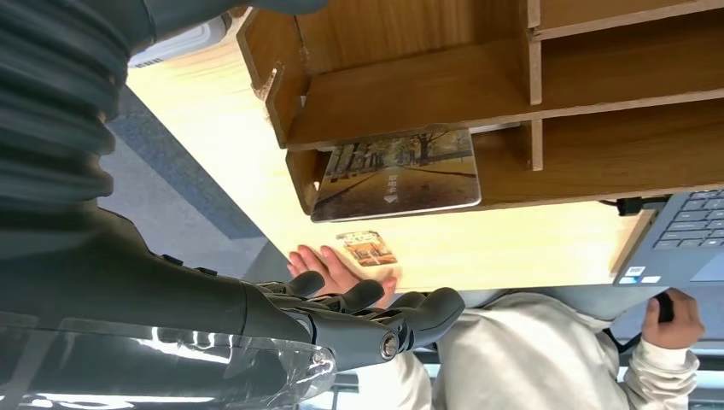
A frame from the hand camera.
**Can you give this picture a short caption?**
Robot hand above a desk with a wooden shelf

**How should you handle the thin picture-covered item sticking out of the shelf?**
Grip it gently by its edges and slide it straight out so it doesn't bend or scrape the shelf.

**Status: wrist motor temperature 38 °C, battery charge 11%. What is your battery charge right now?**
My battery charge is at 11%.

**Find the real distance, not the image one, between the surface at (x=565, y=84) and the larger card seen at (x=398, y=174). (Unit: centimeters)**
7.1 cm

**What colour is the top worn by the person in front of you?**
The person's top is white.

